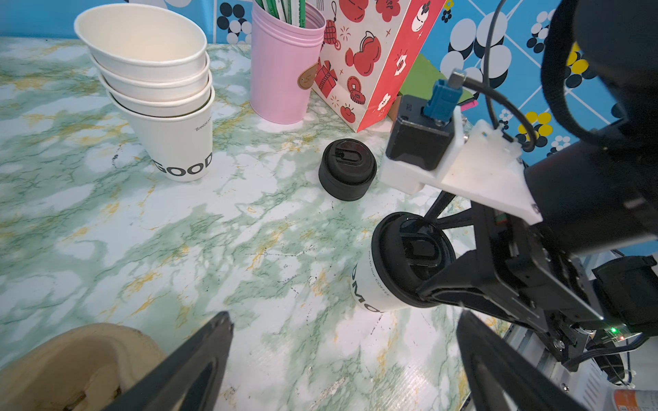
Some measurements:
The takeout coffee near <374, 285> vs the spot at pixel <103, 337>, which is nearer the lens?
(A) the takeout coffee near <374, 285>
(B) the spot at pixel <103, 337>
B
Estimate how far from the lens the spot at pixel <439, 233> is.
(A) 48 millimetres
(B) 105 millimetres
(C) 500 millimetres
(D) 229 millimetres
D
Which has the larger distance to the camera, the spot at pixel <176, 46> or the spot at pixel <134, 366>?
(A) the spot at pixel <134, 366>
(B) the spot at pixel <176, 46>
B
